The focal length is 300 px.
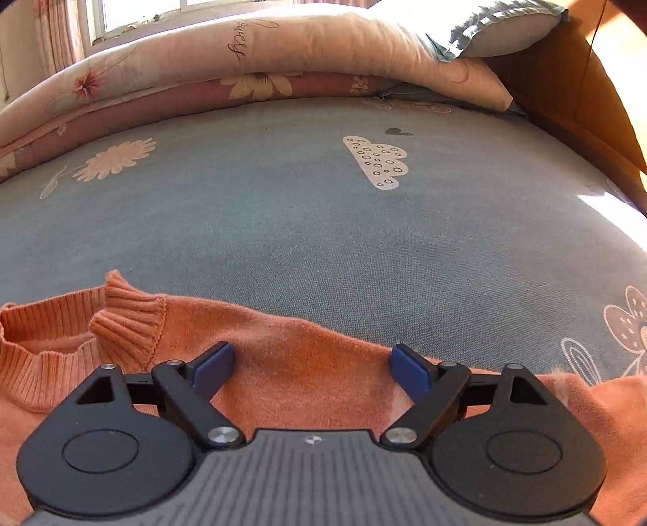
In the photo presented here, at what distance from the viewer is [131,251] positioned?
219 millimetres

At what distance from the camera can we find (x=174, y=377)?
8.1cm

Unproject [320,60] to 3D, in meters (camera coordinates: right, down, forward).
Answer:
(0.013, -0.402, 0.450)

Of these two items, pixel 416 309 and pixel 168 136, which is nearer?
pixel 416 309

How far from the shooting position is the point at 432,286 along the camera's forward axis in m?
0.19

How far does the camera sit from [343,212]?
242mm

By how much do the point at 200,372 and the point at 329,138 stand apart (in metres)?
0.34

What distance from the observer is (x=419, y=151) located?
1.097 ft

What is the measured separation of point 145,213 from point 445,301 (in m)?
0.27

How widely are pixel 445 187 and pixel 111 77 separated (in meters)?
0.62

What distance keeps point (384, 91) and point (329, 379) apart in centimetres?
62.6

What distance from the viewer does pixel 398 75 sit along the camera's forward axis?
477mm

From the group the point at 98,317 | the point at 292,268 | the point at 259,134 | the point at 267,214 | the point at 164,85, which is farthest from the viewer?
the point at 164,85

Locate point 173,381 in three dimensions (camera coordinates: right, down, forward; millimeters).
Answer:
(-41, 30, 78)

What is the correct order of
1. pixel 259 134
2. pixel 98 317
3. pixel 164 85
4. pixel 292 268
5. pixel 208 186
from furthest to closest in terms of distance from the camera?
pixel 164 85 → pixel 259 134 → pixel 208 186 → pixel 292 268 → pixel 98 317

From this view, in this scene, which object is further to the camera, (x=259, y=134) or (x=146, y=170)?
(x=259, y=134)

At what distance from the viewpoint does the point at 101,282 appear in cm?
19.6

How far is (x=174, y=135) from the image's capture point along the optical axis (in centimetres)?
41.9

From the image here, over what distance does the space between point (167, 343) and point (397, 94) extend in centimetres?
63.5

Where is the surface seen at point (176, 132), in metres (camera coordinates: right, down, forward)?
(-0.229, -0.244, 0.426)

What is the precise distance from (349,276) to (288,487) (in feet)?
0.52

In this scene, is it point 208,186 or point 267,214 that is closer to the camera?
point 267,214

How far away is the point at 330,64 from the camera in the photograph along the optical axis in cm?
46.2
